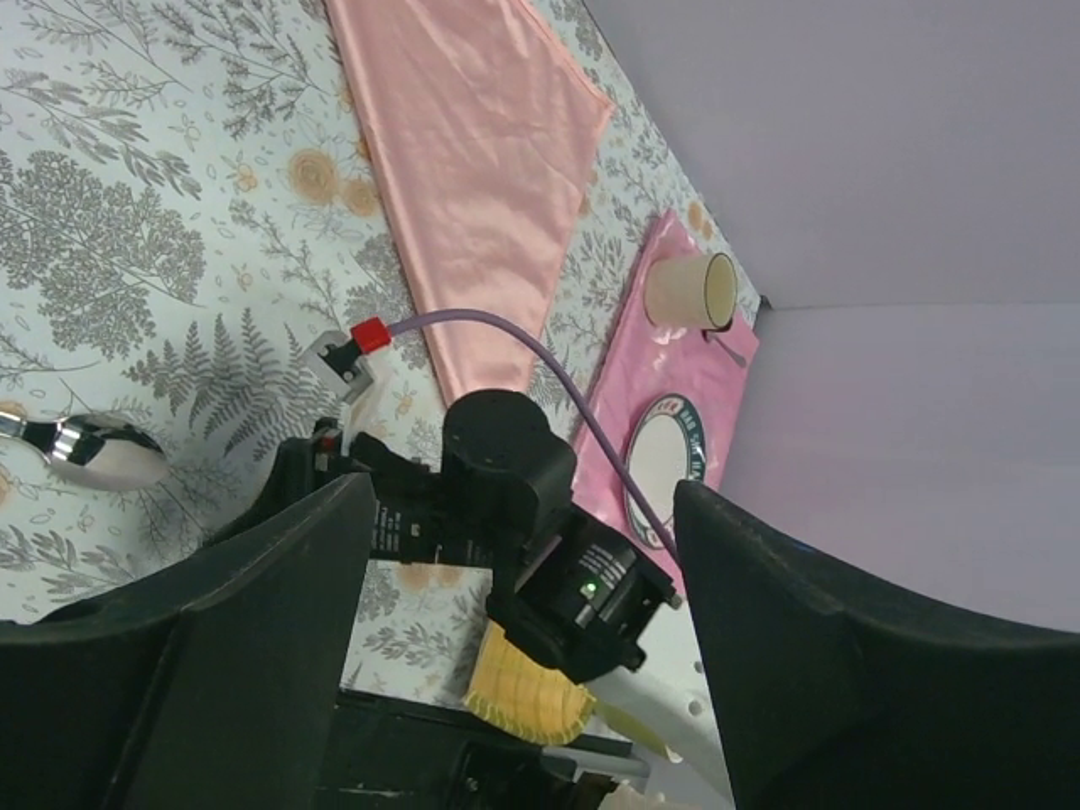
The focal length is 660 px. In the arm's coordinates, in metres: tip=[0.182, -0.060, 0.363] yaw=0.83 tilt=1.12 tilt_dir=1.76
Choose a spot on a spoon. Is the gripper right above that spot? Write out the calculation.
Spoon: pixel (95, 451)
Spot straight below the gripper: (46, 413)
Offset right in the image ≈ 0.016 m
Offset up in the image ≈ -0.022 m
Image right, in the arm's axes = (cos(yaw), sin(yaw)) = (cos(0.83), sin(0.83)) = (0.675, 0.738)
Image up, in the arm's axes = (-sin(yaw), cos(yaw)) = (-0.738, 0.675)
Move = offset right × image right + offset up × image up = 0.016 × (0.675, 0.738) + (-0.022) × (-0.738, 0.675) = (0.027, -0.003) m
Goal = tip + move = (0.182, -0.060) + (0.027, -0.003) = (0.209, -0.063) m
Distance to move = √(0.027² + (-0.003)²) = 0.027 m
Lined up (within 0.02 m)? 0.027 ≥ 0.02, so no
